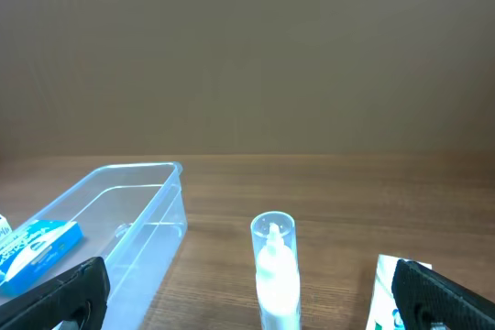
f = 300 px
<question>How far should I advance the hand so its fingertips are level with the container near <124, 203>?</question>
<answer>294mm</answer>
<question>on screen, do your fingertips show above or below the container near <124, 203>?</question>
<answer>below</answer>
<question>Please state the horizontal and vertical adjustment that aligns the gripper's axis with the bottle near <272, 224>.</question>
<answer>9mm right, 46mm down</answer>
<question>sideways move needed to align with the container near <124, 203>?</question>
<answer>197mm left</answer>
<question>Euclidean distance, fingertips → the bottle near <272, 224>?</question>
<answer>101mm</answer>
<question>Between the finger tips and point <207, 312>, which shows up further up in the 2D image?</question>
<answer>the finger tips</answer>
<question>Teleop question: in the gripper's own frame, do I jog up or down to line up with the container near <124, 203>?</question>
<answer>down</answer>
